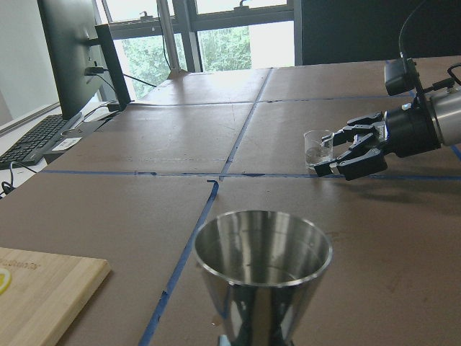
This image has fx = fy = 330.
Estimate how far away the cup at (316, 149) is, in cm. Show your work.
True size ≈ 4.4 cm
Edge pixels: (305, 149), (332, 149)
Apparent size = 332 - 305 = 27 px
Depth = focal length × true size / apparent size = 330 × 4.4 / 27 = 53.8 cm
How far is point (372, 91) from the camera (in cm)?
89.9
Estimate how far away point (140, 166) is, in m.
0.670
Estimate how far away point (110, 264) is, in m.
0.432
